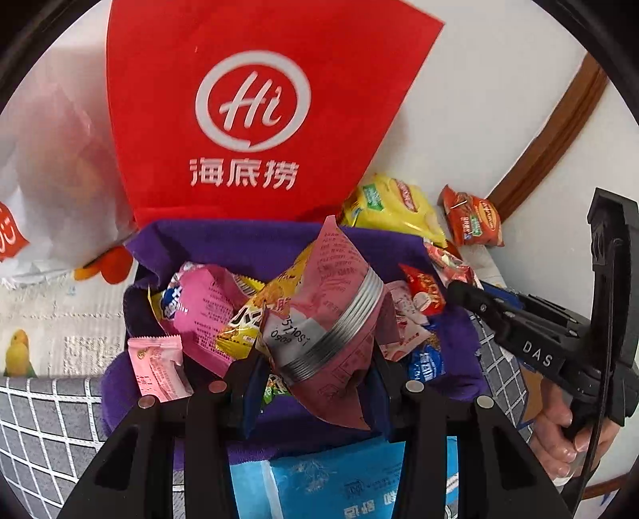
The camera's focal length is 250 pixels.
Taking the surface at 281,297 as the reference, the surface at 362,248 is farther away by 14 cm.
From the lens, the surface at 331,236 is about 11 cm away.
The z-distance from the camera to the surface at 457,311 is 25 cm.
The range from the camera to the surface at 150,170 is 16 cm.
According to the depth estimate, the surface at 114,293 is 18 cm from the camera.
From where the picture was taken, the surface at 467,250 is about 40 cm away.
